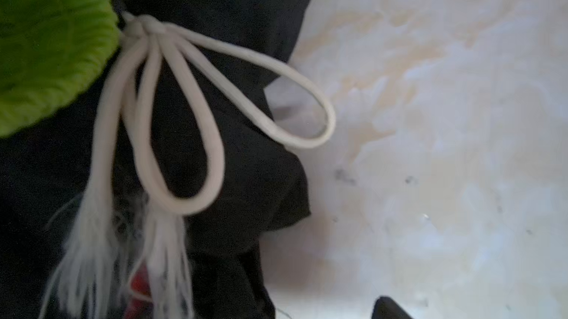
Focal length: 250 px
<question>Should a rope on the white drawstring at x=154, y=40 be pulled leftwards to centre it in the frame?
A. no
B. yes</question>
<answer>A</answer>
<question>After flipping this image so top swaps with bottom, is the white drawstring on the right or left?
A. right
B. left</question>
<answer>B</answer>
